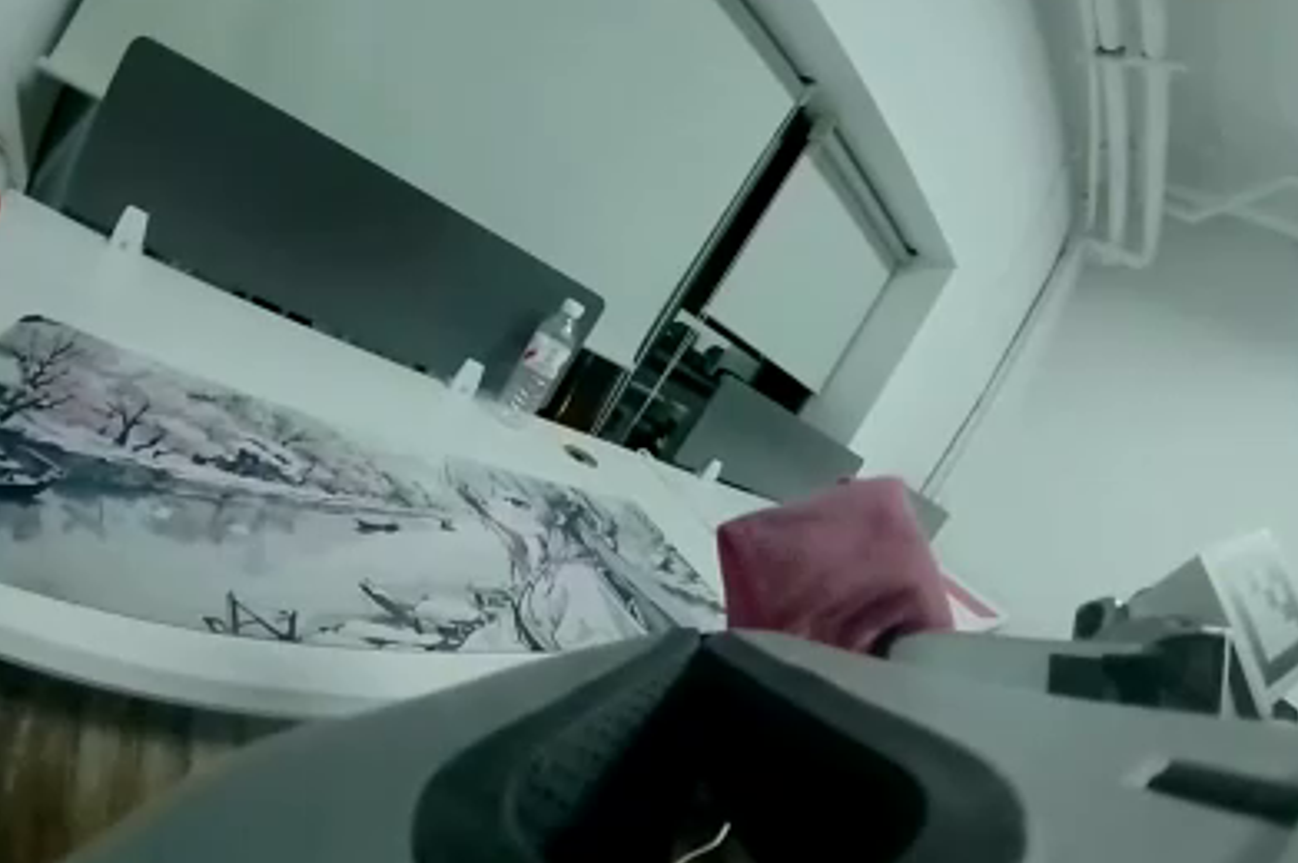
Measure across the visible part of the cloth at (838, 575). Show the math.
True size ≈ 7.8 cm
Opposite edges: (728, 612), (927, 546)
Apparent size = √((927 − 728)² + (612 − 546)²) = 210 px
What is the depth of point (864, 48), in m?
1.038
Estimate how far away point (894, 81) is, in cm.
114.1
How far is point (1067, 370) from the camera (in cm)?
241.2
